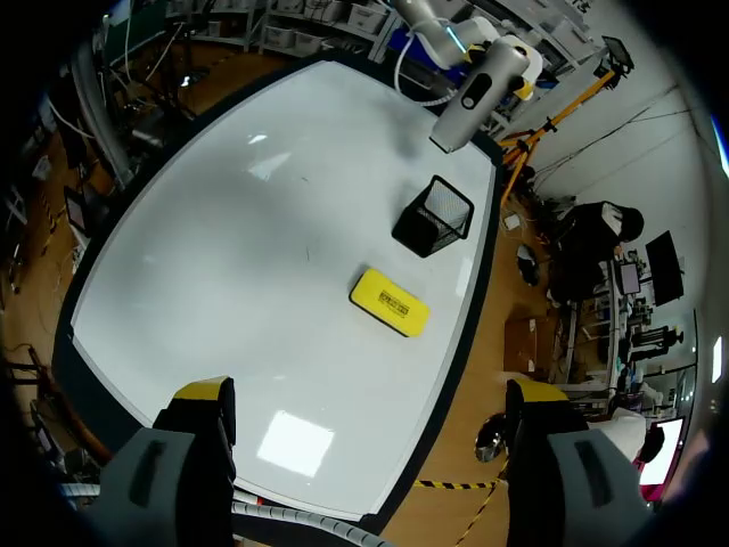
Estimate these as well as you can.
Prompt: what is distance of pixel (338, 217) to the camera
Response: About 35.1 cm from the camera.

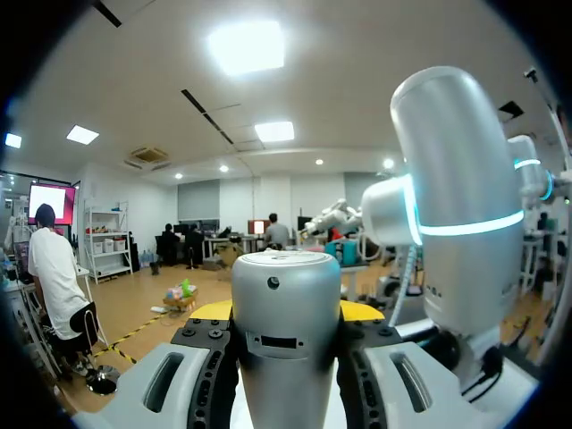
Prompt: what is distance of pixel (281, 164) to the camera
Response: About 435.4 cm from the camera.

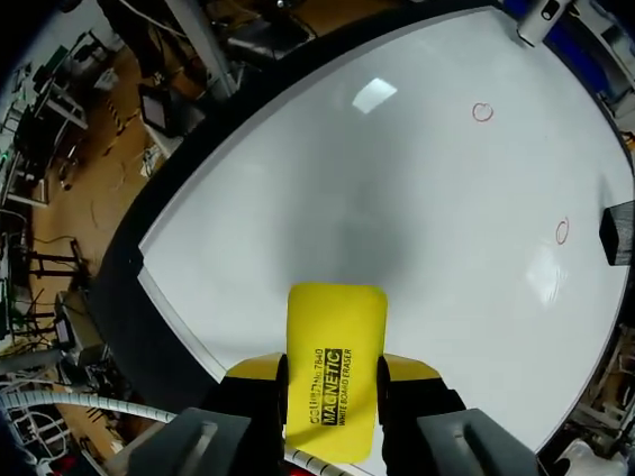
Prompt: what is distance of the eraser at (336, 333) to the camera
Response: About 9.5 cm from the camera.

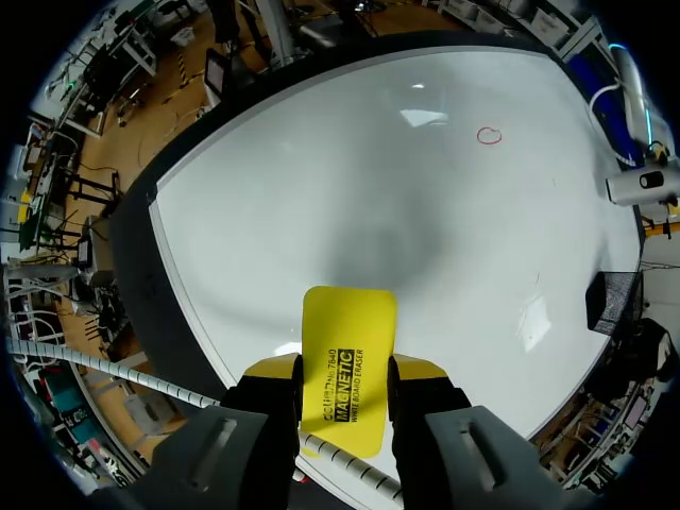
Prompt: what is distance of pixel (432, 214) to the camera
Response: About 18.2 cm from the camera.

